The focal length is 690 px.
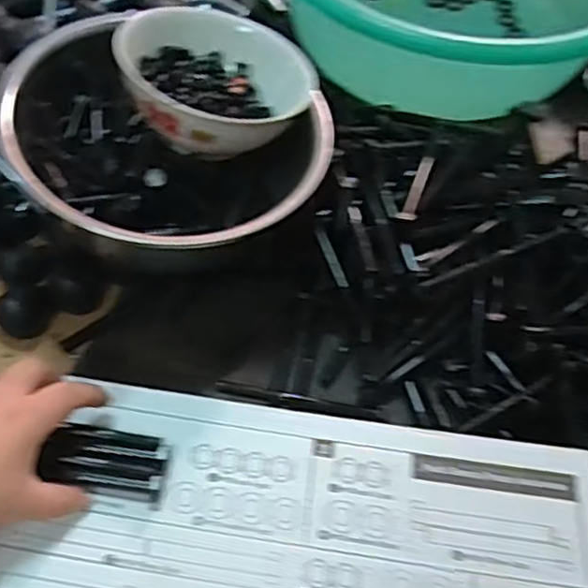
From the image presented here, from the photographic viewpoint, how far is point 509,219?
543 millimetres

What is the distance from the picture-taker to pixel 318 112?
0.496 meters

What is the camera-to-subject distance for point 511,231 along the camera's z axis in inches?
21.20

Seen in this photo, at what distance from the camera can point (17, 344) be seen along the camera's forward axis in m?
0.492

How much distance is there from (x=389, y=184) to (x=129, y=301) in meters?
0.216

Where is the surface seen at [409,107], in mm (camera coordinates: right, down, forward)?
(106, -173, 690)

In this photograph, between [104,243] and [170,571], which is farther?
[104,243]

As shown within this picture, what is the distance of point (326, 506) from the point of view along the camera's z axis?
16.15 inches

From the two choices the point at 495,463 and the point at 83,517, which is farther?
the point at 495,463

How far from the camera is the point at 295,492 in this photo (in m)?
0.413

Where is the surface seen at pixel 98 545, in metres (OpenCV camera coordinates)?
(-0.113, 0.146, 0.376)

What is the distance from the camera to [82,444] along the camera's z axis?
40.8cm

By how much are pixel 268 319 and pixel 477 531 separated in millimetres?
218

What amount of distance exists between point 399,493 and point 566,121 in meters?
0.486

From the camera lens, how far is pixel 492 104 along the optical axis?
2.244 ft

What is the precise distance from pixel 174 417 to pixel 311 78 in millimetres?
254

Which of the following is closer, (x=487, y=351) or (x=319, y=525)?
(x=319, y=525)

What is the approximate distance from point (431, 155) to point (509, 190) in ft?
0.213

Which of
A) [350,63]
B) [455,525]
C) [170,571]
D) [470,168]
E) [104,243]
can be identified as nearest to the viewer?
[170,571]

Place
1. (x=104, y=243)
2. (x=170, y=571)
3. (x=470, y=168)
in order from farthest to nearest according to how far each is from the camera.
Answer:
(x=470, y=168)
(x=104, y=243)
(x=170, y=571)

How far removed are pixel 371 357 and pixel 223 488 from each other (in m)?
0.162

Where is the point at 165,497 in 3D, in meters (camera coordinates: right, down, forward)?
(-0.078, 0.123, 0.398)

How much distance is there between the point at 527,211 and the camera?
545 millimetres
